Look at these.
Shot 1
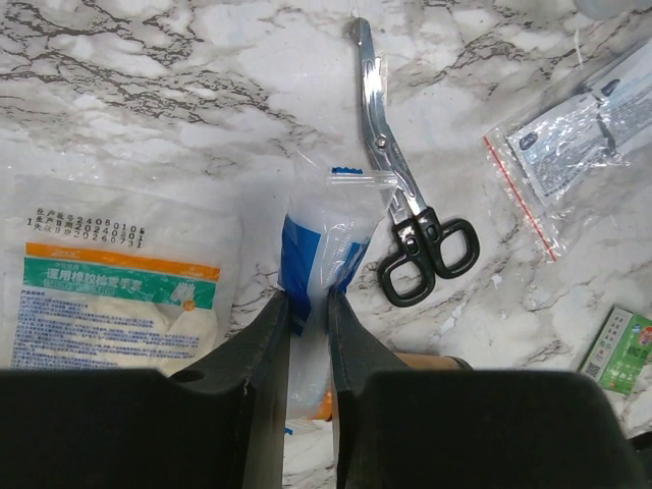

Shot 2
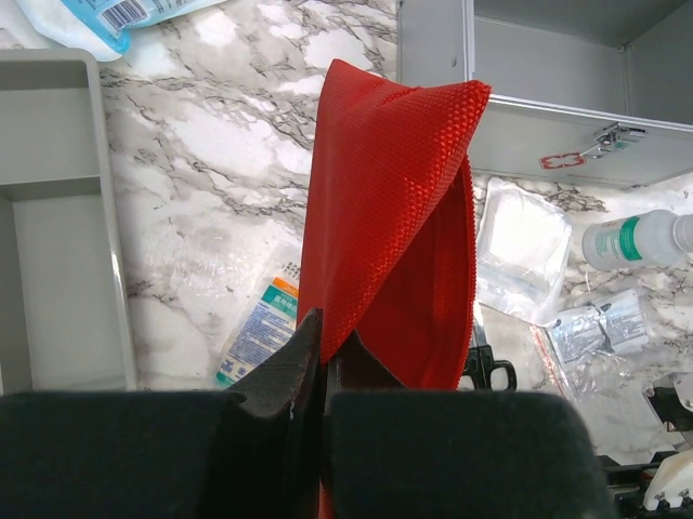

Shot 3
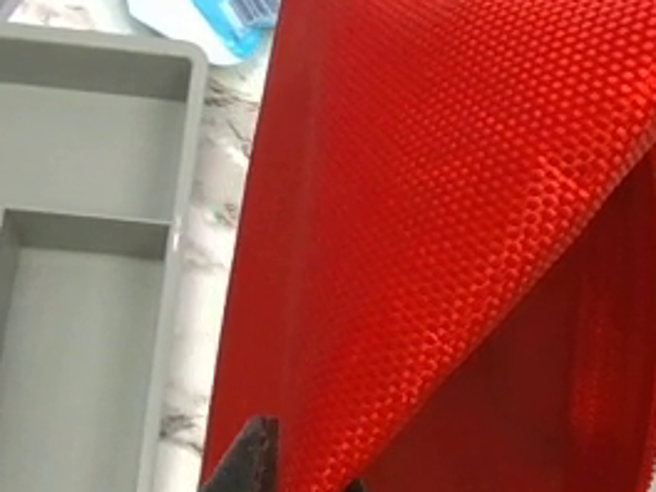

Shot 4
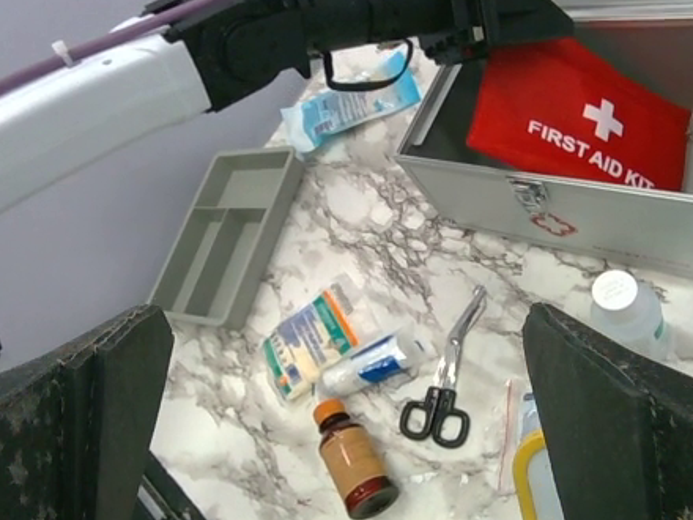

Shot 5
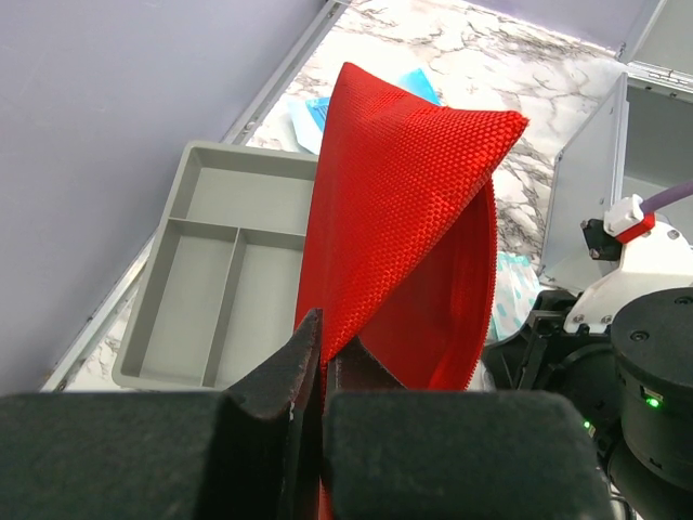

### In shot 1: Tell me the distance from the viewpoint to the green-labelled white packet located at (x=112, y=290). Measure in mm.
The depth is 182 millimeters.

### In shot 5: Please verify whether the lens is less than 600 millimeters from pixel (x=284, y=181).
Yes

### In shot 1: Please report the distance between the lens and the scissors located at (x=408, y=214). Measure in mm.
Maybe 214 millimeters.

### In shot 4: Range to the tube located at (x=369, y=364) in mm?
About 555 millimeters.

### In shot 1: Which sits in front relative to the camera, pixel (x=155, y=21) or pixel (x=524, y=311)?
pixel (x=155, y=21)

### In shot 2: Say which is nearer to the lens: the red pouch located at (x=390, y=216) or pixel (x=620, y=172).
The red pouch located at (x=390, y=216) is nearer.

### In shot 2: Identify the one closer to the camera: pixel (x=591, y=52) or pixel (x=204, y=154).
The nearer one is pixel (x=204, y=154).

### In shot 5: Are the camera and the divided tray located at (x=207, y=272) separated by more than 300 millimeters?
Yes

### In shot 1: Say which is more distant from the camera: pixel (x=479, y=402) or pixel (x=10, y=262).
Pixel (x=10, y=262) is farther.

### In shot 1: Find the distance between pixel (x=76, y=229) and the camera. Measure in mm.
173 millimeters, roughly.

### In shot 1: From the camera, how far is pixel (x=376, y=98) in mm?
193 millimeters.

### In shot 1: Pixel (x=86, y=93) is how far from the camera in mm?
The depth is 162 millimeters.

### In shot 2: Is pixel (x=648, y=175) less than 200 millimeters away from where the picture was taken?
No

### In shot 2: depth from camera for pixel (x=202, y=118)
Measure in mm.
Around 327 millimeters.

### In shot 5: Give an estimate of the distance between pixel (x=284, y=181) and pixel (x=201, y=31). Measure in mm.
approx 156 millimeters

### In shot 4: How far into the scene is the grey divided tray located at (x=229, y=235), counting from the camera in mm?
The grey divided tray located at (x=229, y=235) sits about 767 millimeters away.

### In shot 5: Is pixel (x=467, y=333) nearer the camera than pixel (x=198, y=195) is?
Yes

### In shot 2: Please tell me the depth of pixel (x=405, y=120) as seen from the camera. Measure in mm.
I'd say 97 millimeters.

